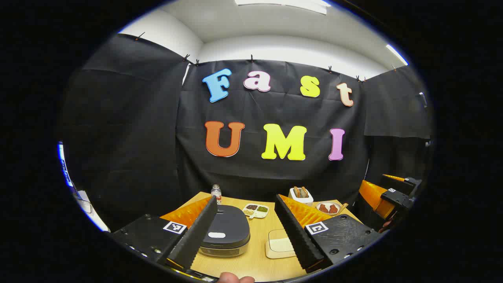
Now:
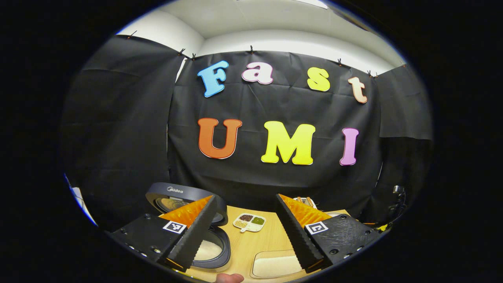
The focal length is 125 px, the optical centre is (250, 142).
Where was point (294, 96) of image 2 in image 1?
[289, 102]
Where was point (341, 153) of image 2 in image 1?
[329, 150]
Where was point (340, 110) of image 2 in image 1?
[328, 113]
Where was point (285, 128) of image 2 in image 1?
[281, 130]
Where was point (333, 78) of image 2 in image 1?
[323, 85]
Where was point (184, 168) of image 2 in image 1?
[192, 166]
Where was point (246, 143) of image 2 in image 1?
[248, 143]
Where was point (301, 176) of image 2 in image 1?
[296, 170]
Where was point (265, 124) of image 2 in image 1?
[264, 126]
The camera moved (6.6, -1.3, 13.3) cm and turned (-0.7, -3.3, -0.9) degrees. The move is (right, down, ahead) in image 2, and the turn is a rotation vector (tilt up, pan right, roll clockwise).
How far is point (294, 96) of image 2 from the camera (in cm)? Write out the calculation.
Match in image 1: (289, 102)
Lens distortion: too large to triangulate
Estimated depth: about 76.4 cm
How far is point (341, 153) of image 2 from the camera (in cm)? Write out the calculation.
Match in image 1: (329, 150)
Lens distortion: too large to triangulate
Estimated depth: about 67.9 cm
